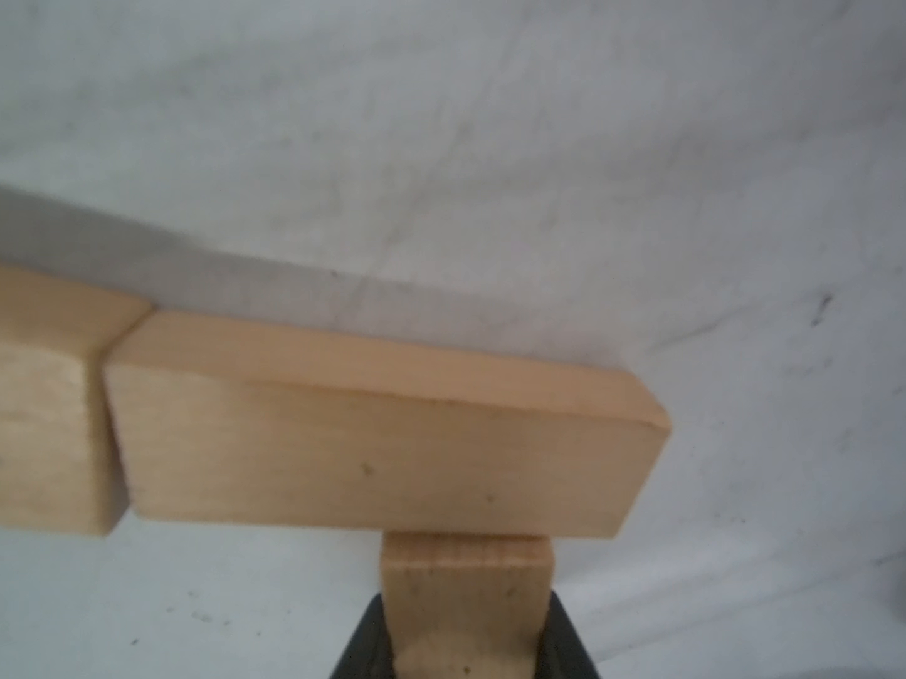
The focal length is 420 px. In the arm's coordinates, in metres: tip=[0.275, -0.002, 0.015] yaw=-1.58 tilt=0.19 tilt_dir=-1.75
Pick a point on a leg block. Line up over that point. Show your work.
Leg block: pixel (466, 650)
Spot straight below the gripper: (468, 616)
Gap right in the picture ≈ -0.003 m
Gap up in the picture ≈ 0.011 m, ignoring height (the point only appears below the landing spot because of the viewpoint)
Picture right, in the arm's axes = (cos(yaw), sin(yaw)) = (cos(-1.58), sin(-1.58)) = (-0.009, -1.000)
Picture up, in the arm's axes = (-sin(yaw), cos(yaw)) = (1.000, -0.009)
Move = gap right · picture right + gap up · picture up = -0.003 · (-0.009, -1.000) + 0.011 · (1.000, -0.009) = (0.011, 0.003) m
New position = tip + move = (0.275, -0.002) + (0.011, 0.003) = (0.286, 0.001) m
Length of the move = √(0.011² + 0.003²) = 0.011 m
Lined up before the move (within 0.02 m)? 0.011 < 0.02, so yes
